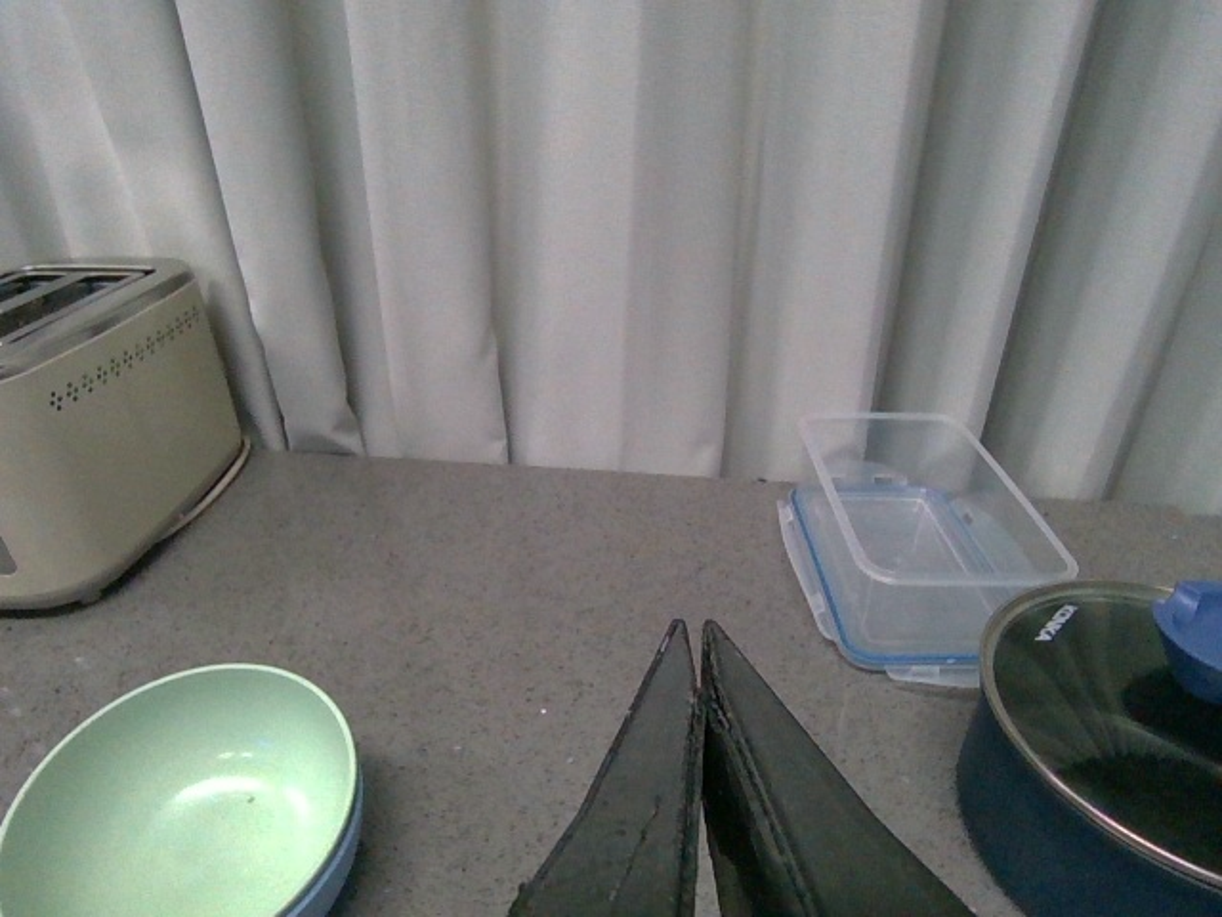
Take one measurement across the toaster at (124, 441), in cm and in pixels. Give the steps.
True span ≈ 24.4 cm
Edges: (124, 262), (124, 572)
Span in the image = 572 − 262 = 310 px
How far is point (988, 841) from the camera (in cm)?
35.6
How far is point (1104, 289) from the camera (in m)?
0.560
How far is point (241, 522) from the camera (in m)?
0.624
